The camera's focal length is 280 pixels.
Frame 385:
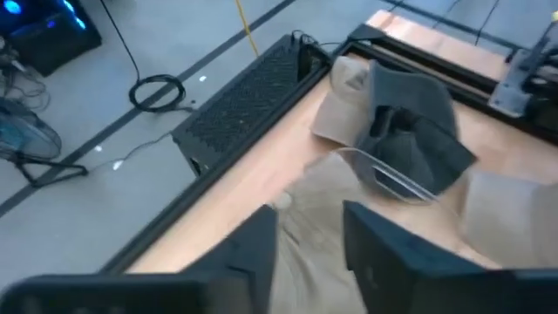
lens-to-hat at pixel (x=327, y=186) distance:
264 mm
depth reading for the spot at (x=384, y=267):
71 mm
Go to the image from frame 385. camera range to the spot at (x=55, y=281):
36 mm
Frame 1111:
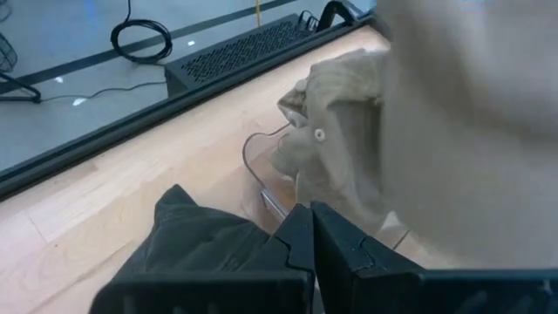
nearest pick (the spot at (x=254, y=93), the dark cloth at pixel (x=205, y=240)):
The dark cloth at pixel (x=205, y=240)
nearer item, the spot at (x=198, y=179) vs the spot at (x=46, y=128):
The spot at (x=198, y=179)
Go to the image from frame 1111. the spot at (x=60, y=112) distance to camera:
1304 mm
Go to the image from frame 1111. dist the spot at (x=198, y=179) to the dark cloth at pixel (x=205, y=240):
100 mm
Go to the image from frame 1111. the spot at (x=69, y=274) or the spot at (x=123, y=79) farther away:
The spot at (x=123, y=79)
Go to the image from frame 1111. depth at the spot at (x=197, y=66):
854 mm
